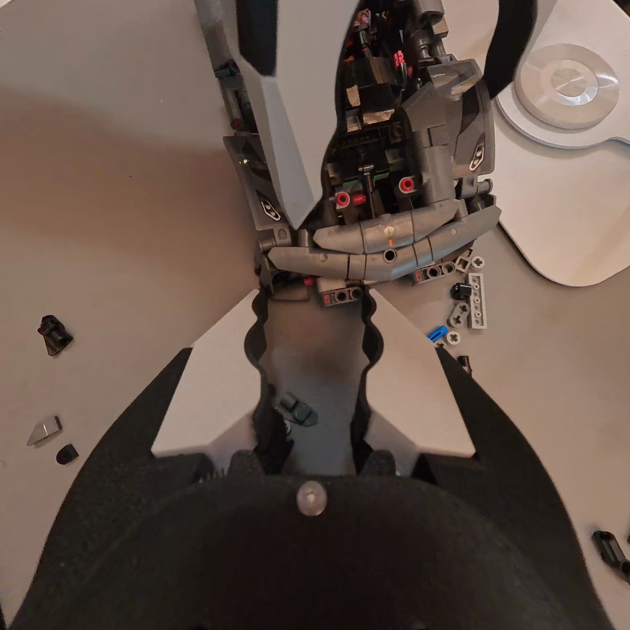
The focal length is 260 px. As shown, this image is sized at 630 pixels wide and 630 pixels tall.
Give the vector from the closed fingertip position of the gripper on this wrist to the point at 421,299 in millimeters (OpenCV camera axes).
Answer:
(62, 6, 1)

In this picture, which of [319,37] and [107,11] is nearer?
[319,37]

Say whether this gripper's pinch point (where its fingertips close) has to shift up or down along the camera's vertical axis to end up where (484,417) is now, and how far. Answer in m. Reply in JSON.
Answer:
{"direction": "down", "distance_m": 0.042}

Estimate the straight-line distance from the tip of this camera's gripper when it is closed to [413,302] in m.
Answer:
0.057

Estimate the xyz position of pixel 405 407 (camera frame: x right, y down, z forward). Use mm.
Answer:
(25, 25, 71)

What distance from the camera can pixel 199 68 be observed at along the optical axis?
18.5cm

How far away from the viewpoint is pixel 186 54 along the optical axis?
7.36 inches

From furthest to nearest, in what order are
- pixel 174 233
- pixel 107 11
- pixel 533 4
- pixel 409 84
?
pixel 107 11 > pixel 174 233 > pixel 409 84 > pixel 533 4

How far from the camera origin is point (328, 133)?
8.2cm

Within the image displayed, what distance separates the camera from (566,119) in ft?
0.529

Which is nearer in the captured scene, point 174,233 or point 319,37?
point 319,37

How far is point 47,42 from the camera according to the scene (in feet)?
0.620

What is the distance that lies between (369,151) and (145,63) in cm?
18.4

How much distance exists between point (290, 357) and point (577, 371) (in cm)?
15.8

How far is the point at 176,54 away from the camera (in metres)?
0.187

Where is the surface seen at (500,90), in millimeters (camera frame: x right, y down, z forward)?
(86, -104, 122)

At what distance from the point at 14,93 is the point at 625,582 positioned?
1.489 ft

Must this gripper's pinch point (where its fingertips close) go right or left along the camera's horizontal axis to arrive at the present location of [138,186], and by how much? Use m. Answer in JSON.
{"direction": "left", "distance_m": 0.113}

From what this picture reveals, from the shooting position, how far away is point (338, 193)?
123 mm

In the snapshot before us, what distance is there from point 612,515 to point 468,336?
0.109 m

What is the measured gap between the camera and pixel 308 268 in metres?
0.126

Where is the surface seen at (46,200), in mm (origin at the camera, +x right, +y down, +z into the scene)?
(-169, -72, 166)

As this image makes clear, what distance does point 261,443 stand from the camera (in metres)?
0.138

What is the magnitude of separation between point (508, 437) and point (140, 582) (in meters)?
0.078

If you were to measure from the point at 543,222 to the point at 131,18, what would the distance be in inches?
12.49

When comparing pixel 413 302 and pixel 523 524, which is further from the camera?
pixel 413 302

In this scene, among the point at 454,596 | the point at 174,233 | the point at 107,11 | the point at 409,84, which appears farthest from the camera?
the point at 107,11
